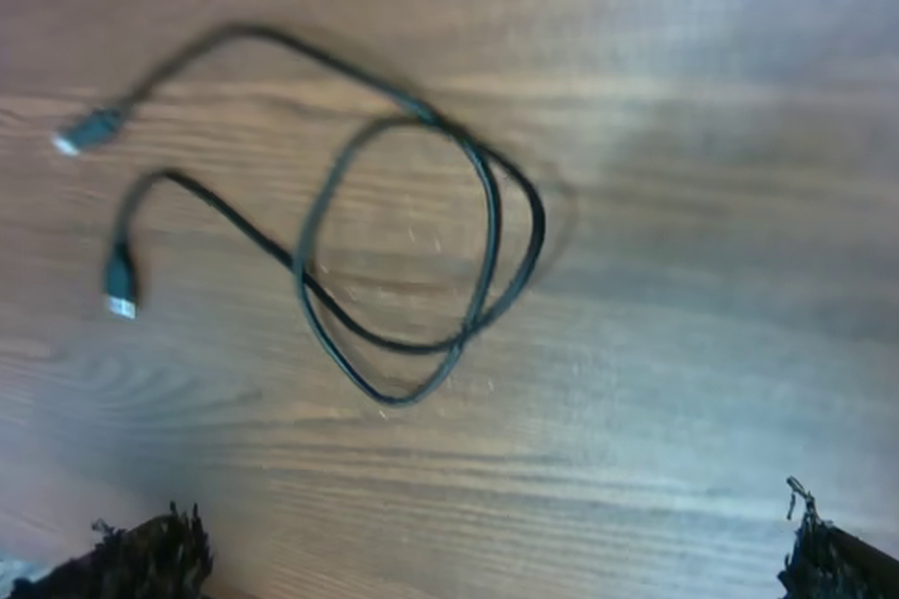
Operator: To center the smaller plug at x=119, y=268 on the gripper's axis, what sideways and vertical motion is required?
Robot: Left: 21.7 cm and down: 3.7 cm.
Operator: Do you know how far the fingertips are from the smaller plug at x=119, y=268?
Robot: 33.0 cm.
